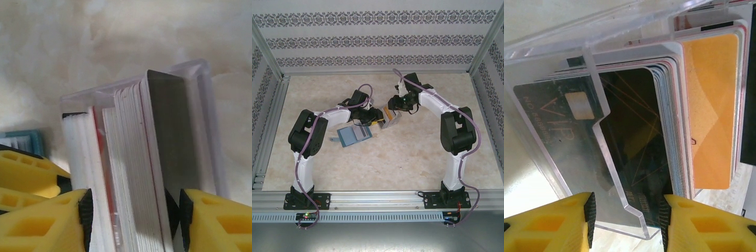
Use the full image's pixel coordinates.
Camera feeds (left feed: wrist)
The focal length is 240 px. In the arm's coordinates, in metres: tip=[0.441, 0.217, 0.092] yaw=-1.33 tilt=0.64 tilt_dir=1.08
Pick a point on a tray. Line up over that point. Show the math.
Tray: at (201, 84)
Spot straight below the gripper: (148, 191)
Error right in the picture ≈ 0.007 m
Error up in the picture ≈ 0.050 m
Picture right, in the arm's axes = (cos(yaw), sin(yaw)) = (cos(-1.33), sin(-1.33)) = (0.238, -0.971)
Picture up, in the arm's axes = (-sin(yaw), cos(yaw)) = (0.971, 0.238)
Move = error right · picture right + error up · picture up = 0.007 · (0.238, -0.971) + 0.050 · (0.971, 0.238) = (0.050, 0.005) m
Goal = tip + move = (0.441, 0.217) + (0.050, 0.005) = (0.491, 0.222) m
Length of the move = √(0.050² + 0.005²) = 0.050 m
Lined up before the move (within 0.02 m)? 0.050 ≥ 0.02, so no
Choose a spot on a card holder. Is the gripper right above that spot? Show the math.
Card holder: at (26, 139)
Spot straight below the gripper: (148, 191)
Error right in the picture ≈ -0.153 m
Error up in the picture ≈ 0.003 m
Picture right, in the arm's axes = (cos(yaw), sin(yaw)) = (cos(-1.33), sin(-1.33)) = (0.238, -0.971)
Picture up, in the arm's axes = (-sin(yaw), cos(yaw)) = (0.971, 0.238)
Move = error right · picture right + error up · picture up = -0.153 · (0.238, -0.971) + 0.003 · (0.971, 0.238) = (-0.034, 0.149) m
Goal = tip + move = (0.441, 0.217) + (-0.034, 0.149) = (0.407, 0.366) m
Length of the move = √((-0.034)² + 0.149²) = 0.153 m
Lined up (within 0.02 m)? 0.153 ≥ 0.02, so no
